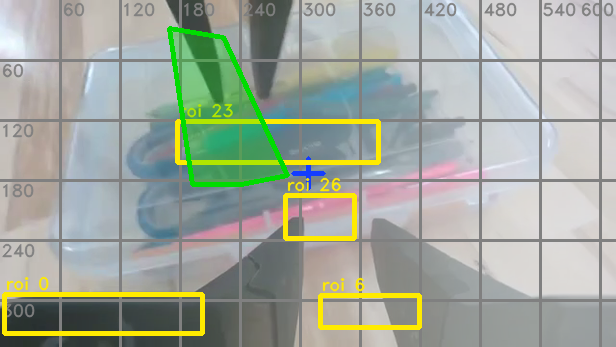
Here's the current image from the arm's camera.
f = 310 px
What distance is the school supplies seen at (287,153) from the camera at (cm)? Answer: 17.1 cm.
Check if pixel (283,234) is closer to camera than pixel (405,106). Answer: Yes.
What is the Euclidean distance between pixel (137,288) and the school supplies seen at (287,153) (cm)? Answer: 10.4 cm.
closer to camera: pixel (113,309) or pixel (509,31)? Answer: Pixel (113,309).
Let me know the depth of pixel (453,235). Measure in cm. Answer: 16.3 cm.
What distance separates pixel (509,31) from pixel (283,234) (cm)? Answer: 25.3 cm.
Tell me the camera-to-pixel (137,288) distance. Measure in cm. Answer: 15.9 cm.
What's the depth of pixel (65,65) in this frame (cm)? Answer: 24.8 cm.
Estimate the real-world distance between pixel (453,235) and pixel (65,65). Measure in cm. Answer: 30.7 cm.
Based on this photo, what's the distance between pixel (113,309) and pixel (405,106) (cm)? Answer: 17.7 cm.
